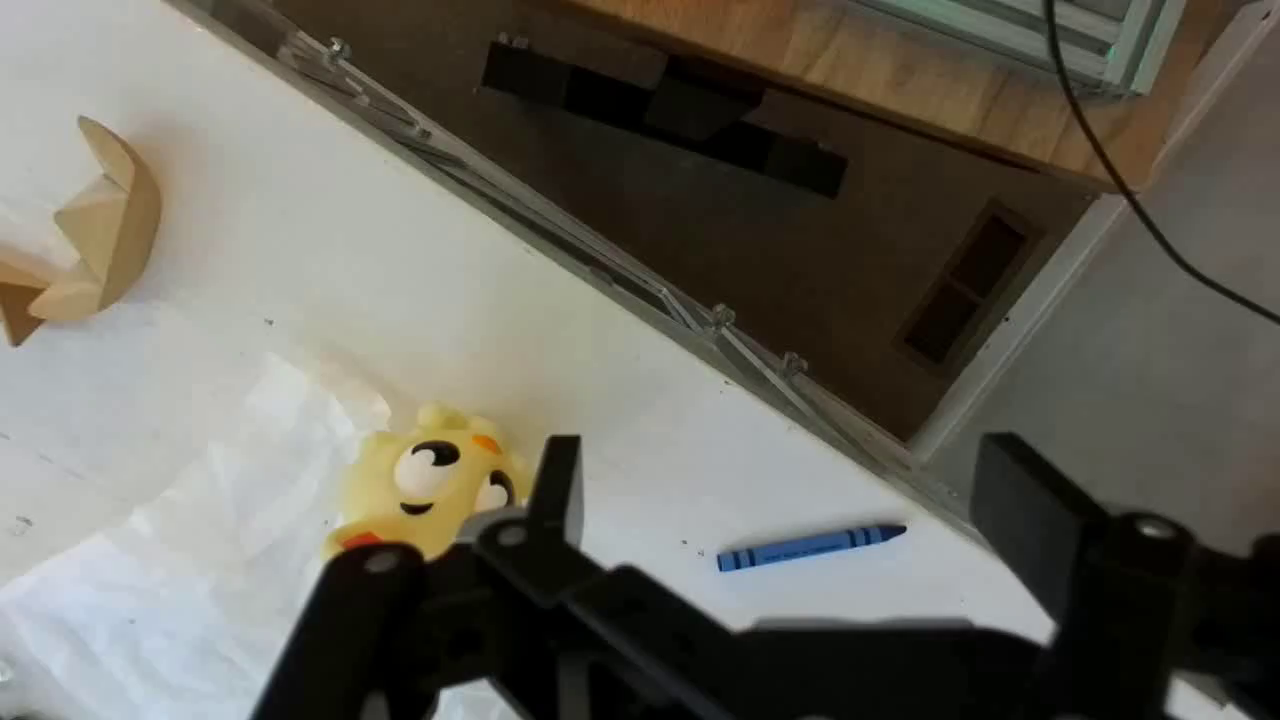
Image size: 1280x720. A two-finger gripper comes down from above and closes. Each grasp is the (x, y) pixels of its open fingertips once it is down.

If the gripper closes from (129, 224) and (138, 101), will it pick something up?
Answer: No

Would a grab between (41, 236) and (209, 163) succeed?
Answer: Yes

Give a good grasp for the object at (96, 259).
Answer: [[52, 203], [177, 249]]

